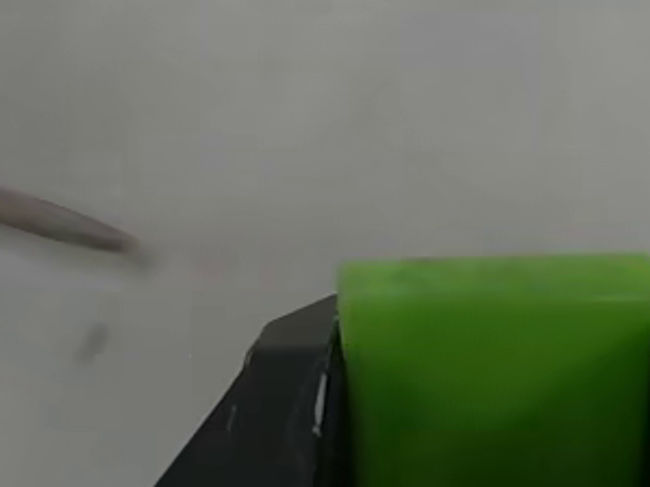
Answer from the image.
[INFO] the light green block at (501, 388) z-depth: 78 mm
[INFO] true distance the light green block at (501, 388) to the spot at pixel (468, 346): 5 mm
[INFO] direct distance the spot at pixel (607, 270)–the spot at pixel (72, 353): 76 mm
